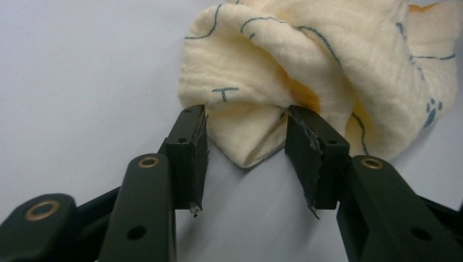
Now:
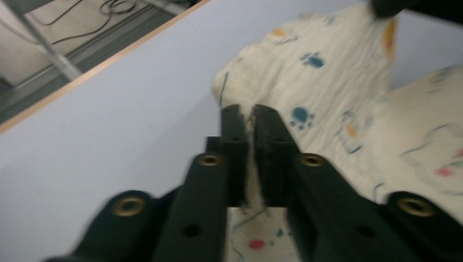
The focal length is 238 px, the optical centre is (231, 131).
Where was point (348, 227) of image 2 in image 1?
on the gripper
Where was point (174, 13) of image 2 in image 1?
out of view
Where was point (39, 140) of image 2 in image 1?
out of view
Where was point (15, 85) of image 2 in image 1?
out of view
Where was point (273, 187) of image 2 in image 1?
on the gripper
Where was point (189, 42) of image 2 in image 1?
out of view
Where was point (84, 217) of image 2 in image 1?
out of view
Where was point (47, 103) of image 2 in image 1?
out of view
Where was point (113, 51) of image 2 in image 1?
out of view
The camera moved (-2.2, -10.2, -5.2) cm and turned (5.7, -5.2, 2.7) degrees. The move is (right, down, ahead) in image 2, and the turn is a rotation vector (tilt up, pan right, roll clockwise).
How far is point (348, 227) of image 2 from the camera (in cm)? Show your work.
Same point in image 1: it moves with the camera, so can't triangulate
Depth by eye ~ 4.9 cm
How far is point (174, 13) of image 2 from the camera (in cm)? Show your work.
Same point in image 1: out of view, so can't triangulate
Depth by eye ~ 157.9 cm
